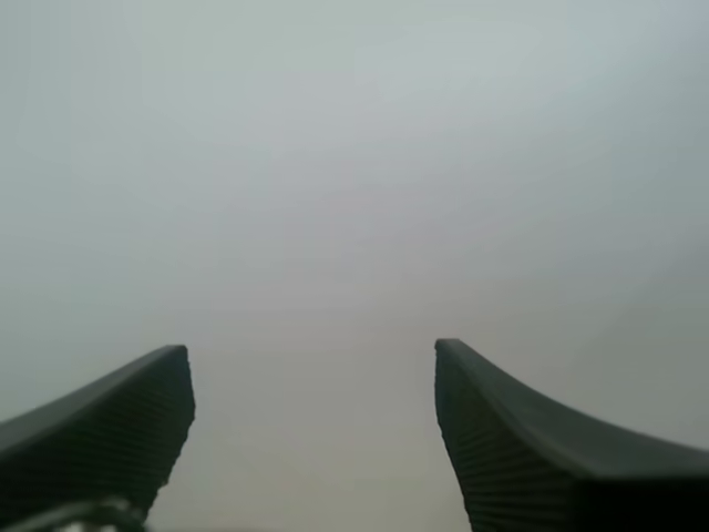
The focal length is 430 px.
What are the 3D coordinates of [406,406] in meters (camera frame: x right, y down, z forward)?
(0.048, 0.155, 0.472)

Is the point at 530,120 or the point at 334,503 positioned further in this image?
the point at 334,503

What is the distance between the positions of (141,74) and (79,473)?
0.451 meters

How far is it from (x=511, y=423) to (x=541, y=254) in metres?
0.413

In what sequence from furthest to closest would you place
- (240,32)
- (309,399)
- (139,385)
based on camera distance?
1. (309,399)
2. (240,32)
3. (139,385)

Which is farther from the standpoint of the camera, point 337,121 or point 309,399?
point 309,399

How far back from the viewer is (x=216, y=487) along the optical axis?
1.606ft

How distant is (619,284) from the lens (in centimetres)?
45.2

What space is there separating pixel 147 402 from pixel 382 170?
0.369 metres

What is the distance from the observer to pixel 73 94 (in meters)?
0.432

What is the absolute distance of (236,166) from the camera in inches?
17.31

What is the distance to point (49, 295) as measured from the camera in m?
0.461

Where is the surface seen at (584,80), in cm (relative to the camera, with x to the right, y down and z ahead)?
(22.0, -18.3, 42.3)

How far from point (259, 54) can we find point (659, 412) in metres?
0.566

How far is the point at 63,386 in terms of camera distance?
473mm

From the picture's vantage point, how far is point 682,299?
17.83 inches

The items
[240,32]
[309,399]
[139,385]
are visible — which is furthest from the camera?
[309,399]

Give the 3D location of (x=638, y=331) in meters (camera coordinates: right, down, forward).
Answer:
(0.296, 0.072, 0.458)

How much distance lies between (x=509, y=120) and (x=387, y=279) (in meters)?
0.202

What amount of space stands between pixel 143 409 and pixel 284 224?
1.180ft

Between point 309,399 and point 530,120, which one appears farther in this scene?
point 309,399

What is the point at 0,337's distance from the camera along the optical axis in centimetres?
46.7

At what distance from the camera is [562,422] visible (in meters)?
0.068
